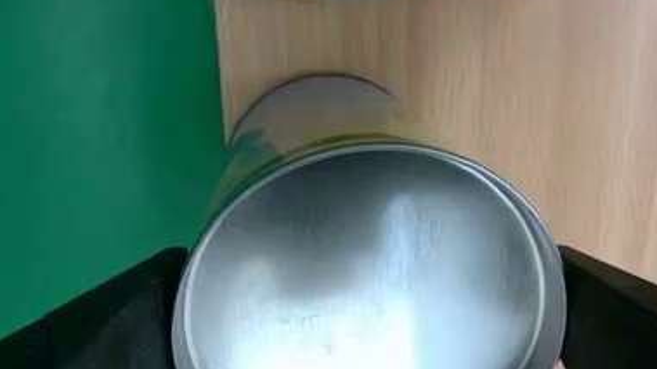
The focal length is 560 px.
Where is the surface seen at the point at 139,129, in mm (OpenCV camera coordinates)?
(-76, -22, 227)

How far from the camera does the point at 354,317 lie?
4.04 inches

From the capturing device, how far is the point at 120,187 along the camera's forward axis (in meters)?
0.231

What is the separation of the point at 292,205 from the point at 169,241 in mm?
158

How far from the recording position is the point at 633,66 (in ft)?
0.664

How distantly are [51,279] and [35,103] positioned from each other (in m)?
0.074

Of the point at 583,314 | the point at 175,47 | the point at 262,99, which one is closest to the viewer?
the point at 583,314

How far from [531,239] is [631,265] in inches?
6.22

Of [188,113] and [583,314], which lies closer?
[583,314]

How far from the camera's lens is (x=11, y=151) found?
0.221m

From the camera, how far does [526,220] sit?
99mm

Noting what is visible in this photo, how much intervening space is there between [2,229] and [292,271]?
0.180m

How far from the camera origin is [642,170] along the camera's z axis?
0.218 meters

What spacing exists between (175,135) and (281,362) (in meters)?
0.147

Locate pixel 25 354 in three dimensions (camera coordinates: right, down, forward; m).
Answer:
(-0.035, 0.020, 0.065)

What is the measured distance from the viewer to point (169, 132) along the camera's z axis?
22.9 cm

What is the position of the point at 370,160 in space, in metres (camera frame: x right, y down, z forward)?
(0.007, -0.004, 0.096)

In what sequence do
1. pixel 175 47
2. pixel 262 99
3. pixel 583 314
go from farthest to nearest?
1. pixel 175 47
2. pixel 262 99
3. pixel 583 314

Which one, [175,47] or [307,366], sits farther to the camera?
[175,47]

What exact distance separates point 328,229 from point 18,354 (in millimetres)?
50

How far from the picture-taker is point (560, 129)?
20.9 cm

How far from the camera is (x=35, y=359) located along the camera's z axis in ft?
0.210
